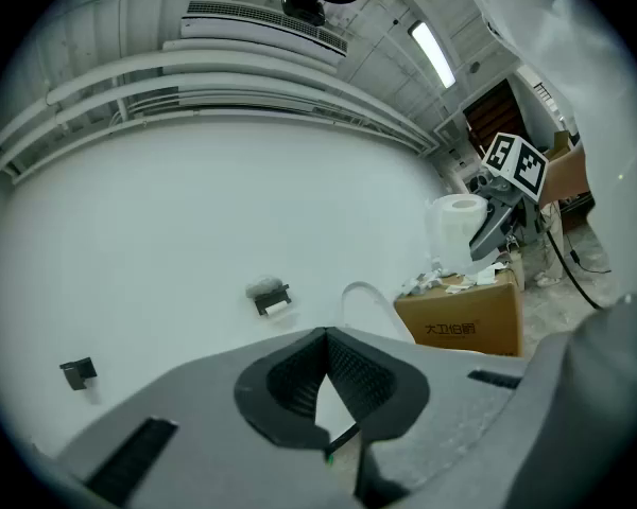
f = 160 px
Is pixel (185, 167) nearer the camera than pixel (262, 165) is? Yes.
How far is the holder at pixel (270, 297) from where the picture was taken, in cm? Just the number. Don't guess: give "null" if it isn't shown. 75.8
